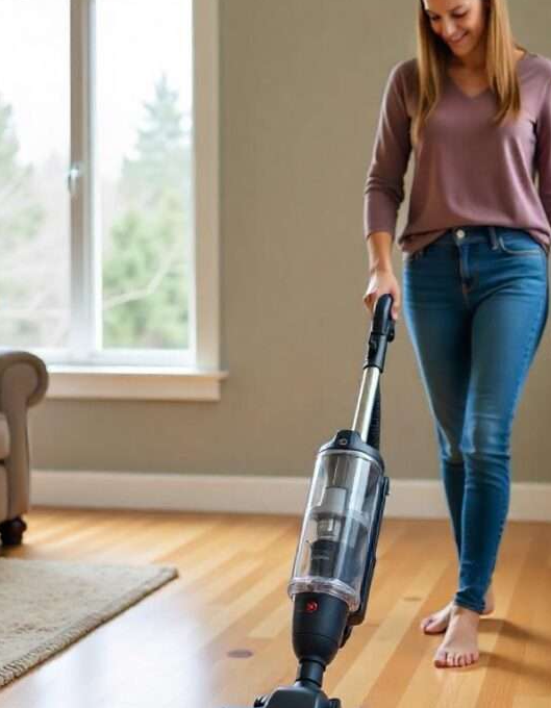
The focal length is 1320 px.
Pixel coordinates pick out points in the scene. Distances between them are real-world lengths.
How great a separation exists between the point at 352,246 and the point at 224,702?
2.39 m

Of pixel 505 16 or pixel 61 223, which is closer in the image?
pixel 505 16

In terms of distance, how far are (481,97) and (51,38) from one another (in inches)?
101

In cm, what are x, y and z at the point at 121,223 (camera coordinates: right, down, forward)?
(-55, -47, 479)

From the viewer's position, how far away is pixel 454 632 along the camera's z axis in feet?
8.50

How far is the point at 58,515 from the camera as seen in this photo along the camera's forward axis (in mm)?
4475

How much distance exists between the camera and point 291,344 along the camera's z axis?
4.55 meters

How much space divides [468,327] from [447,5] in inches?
25.3

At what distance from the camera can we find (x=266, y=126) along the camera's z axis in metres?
4.54

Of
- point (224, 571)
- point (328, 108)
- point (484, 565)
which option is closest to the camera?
point (484, 565)

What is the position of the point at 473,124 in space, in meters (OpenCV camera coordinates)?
(0.40, -0.46, 2.64)

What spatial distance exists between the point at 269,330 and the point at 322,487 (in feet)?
8.23

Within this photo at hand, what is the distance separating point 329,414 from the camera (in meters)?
4.51

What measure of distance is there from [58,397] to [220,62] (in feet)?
4.27

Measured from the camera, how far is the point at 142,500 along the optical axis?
4.66m

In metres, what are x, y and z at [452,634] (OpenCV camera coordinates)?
(0.35, 0.56, 2.59)

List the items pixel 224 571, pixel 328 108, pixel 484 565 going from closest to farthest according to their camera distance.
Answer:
pixel 484 565 → pixel 224 571 → pixel 328 108

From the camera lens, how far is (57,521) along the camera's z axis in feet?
14.3

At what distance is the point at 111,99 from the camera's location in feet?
15.7

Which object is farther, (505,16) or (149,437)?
(149,437)

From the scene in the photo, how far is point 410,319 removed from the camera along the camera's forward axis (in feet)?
9.07

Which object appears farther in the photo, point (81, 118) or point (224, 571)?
point (81, 118)

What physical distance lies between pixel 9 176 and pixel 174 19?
84cm
